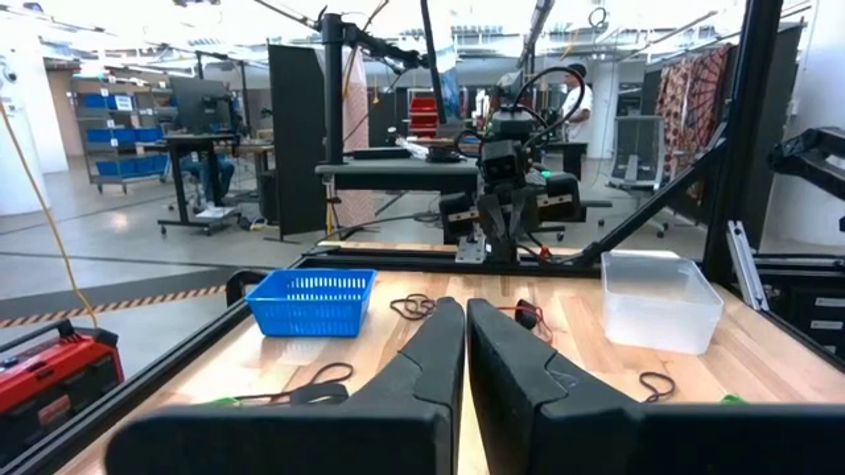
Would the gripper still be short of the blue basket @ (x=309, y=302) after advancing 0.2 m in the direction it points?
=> Yes
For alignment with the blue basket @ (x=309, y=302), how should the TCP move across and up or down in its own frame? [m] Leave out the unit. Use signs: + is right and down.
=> [-0.155, 0.195]
